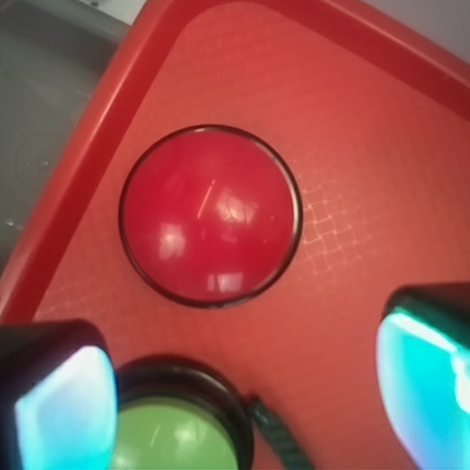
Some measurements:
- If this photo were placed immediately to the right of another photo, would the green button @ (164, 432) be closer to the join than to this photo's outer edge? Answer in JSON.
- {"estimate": "yes"}
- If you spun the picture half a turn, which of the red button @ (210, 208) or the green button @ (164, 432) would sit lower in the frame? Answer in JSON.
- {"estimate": "the red button"}
